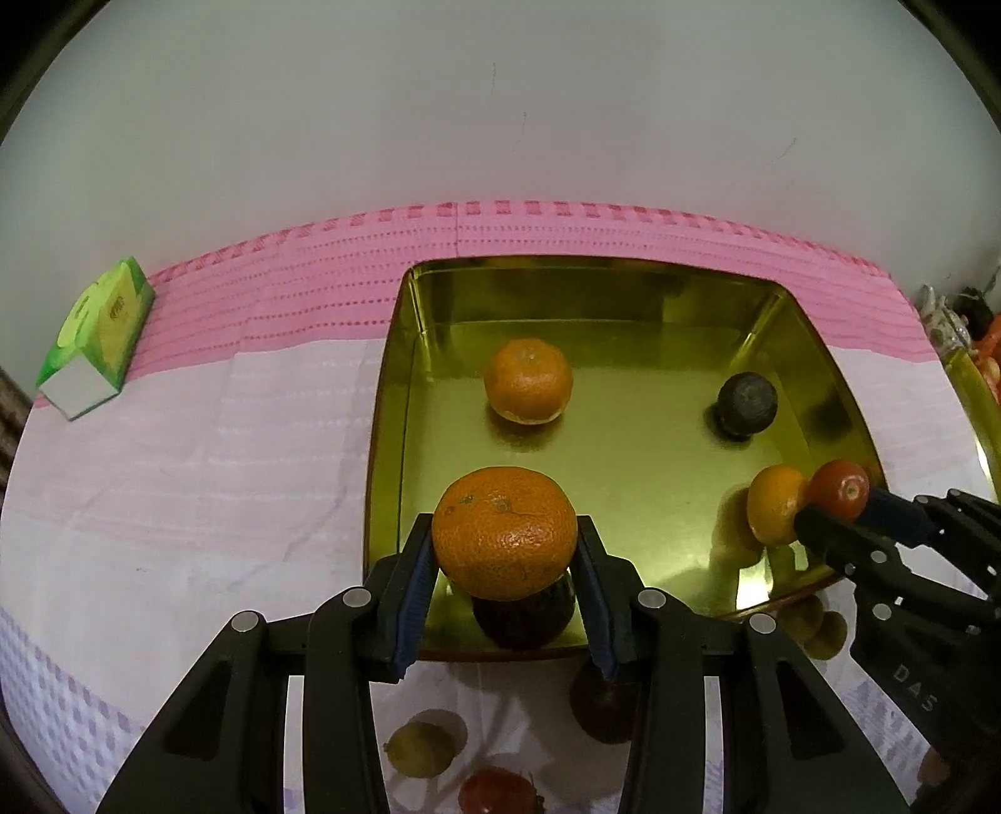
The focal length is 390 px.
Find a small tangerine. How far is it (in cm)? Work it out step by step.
Location: (529, 381)
Edge pixels: (489, 364), (568, 400)
Span in the image = sqrt((568 - 489)^2 + (400 - 364)^2) = 87 px
Actual span: about 4.0 cm
Depth = focal length * actual span / span in the image = 390 * 4.0 / 87 = 17.9 cm
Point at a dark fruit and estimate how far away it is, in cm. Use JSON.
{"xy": [746, 401], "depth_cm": 17.5}
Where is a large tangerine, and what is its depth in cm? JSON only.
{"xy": [504, 531], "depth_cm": 9.6}
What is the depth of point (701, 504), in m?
0.17
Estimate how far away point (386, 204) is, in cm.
29.0
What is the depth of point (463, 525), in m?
0.10
